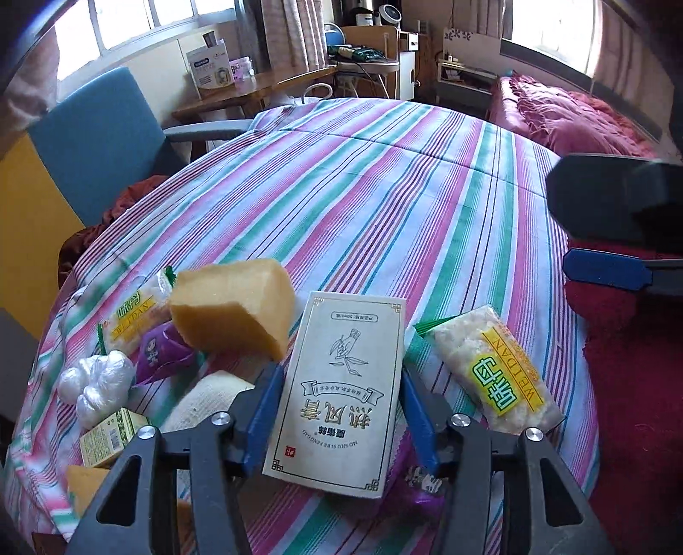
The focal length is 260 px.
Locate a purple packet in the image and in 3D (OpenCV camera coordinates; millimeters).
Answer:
(159, 352), at (-122, 37, 145)

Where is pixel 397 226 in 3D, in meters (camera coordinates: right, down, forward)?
(0.053, -0.065, 0.231)

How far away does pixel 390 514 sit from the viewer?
109 mm

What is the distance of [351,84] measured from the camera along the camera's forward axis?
1.22 m

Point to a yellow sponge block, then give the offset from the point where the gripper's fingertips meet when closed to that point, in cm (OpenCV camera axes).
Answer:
(232, 308), offset (-6.0, -2.9, 1.0)

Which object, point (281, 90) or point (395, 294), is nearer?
point (395, 294)

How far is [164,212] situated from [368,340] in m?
0.33

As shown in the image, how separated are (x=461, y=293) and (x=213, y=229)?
250 millimetres

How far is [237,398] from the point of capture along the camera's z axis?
0.09 metres

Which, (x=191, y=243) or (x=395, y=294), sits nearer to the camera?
(x=395, y=294)

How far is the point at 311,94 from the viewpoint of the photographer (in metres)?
0.74

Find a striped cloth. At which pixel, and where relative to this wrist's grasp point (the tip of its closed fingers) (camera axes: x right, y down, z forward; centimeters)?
(384, 192), offset (4.8, -14.6, 12.8)

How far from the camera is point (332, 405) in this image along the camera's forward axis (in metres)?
0.10

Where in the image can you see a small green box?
(108, 440)

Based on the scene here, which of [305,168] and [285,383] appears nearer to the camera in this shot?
[285,383]

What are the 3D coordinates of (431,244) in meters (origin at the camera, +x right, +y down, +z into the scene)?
(0.079, -0.046, 0.214)

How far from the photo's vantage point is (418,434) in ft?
0.27

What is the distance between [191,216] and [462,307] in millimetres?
305

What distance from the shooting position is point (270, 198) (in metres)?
0.27

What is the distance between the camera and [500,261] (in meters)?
0.20

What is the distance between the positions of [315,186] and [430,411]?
263 mm
